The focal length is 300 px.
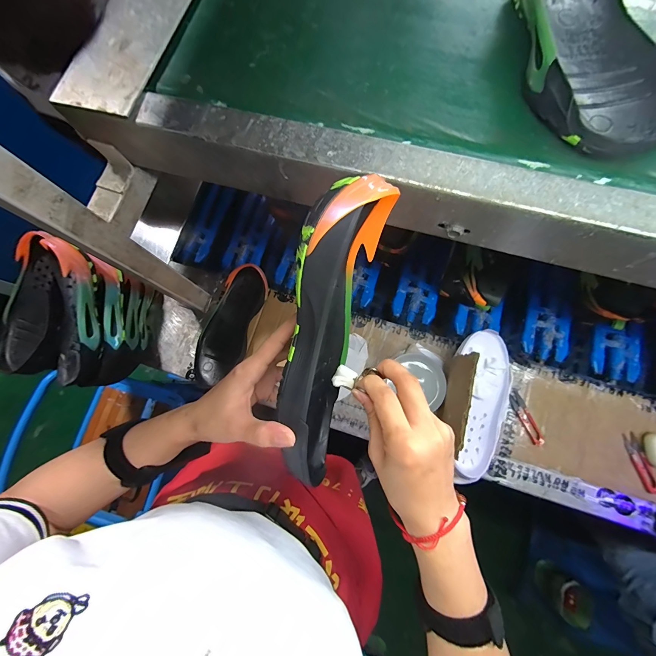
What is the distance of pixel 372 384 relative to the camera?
25.9cm

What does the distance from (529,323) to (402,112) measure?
0.546 m

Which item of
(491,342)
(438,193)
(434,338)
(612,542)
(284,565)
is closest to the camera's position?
(284,565)

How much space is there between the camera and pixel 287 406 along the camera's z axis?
0.781 feet

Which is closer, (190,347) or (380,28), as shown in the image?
(380,28)

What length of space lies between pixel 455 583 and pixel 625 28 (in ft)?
1.646

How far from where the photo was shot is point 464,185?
0.266 m

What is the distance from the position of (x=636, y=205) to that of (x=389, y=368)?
0.814 feet

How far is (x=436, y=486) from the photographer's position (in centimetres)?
23.1

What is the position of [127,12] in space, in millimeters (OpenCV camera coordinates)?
(-219, -346, 329)

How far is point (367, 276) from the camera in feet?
2.249

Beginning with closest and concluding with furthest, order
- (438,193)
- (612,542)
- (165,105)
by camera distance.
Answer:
1. (438,193)
2. (165,105)
3. (612,542)

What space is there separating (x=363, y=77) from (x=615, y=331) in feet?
2.329

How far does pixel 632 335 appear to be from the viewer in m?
0.631

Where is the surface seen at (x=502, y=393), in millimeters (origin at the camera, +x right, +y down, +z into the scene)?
(311, 116, 533)

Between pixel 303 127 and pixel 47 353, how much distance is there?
0.620 meters

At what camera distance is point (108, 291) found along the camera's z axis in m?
0.554

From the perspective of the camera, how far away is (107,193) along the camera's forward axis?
1.252ft

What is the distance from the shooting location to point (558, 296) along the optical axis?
0.646 meters

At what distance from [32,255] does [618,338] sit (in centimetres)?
117.5

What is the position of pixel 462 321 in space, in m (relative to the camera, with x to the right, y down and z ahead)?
(0.292, -0.014, 0.654)

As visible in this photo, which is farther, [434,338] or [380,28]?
[434,338]

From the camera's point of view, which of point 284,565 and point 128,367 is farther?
point 128,367
